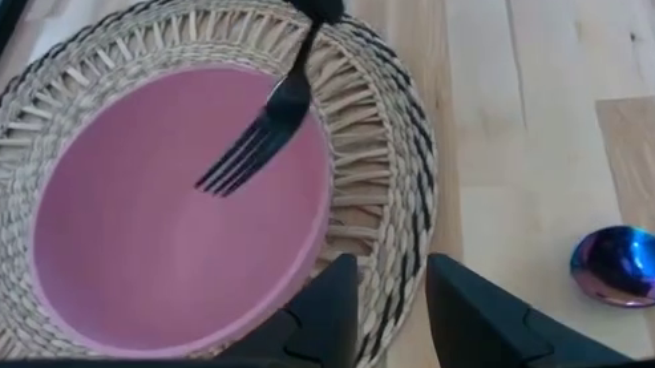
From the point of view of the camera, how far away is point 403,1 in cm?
34.0

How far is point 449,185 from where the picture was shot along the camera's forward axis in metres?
0.260

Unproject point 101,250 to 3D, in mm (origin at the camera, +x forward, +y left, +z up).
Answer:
(240, 123, -36)

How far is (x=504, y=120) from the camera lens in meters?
0.272

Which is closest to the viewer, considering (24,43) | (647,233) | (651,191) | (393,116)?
(647,233)

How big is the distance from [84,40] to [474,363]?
43.4cm

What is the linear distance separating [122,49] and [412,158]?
0.893 ft

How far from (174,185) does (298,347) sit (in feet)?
0.755

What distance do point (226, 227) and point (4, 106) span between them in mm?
255

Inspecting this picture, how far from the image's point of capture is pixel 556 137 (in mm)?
258

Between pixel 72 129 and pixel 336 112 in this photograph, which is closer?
pixel 336 112

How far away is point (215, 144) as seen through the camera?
0.870ft

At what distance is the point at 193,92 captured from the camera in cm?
24.6

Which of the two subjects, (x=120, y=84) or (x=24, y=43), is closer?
(x=120, y=84)

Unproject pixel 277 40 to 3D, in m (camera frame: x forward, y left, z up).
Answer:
(0.346, 0.039, 0.113)

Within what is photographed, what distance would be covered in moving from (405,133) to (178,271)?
162 millimetres

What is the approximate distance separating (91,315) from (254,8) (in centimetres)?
26.7

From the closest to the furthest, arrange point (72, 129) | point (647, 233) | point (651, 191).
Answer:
point (647, 233) → point (651, 191) → point (72, 129)

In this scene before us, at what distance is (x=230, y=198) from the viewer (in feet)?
0.889

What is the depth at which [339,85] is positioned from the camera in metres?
0.309

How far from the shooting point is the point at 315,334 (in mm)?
64

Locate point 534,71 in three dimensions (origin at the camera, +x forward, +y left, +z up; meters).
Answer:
(0.283, -0.140, 0.076)

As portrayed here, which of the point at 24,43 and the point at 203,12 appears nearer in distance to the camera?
the point at 203,12
